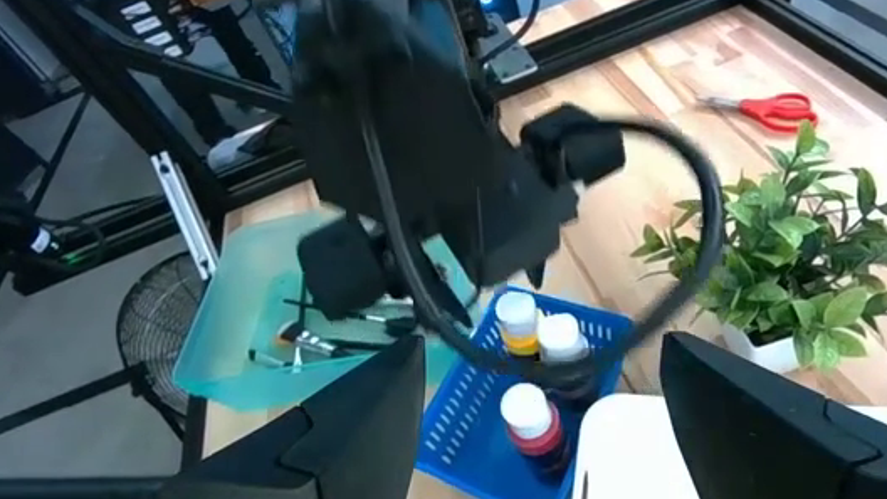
the blue basket @ (x=467, y=456) sideways distance from gripper:
3.8 cm left
gripper-frame vertical shift to the white cap @ (x=524, y=402):
13.1 cm down
forward gap from the jaw tips along the gripper's pointing direction to the blue basket @ (x=467, y=456):
24.2 cm
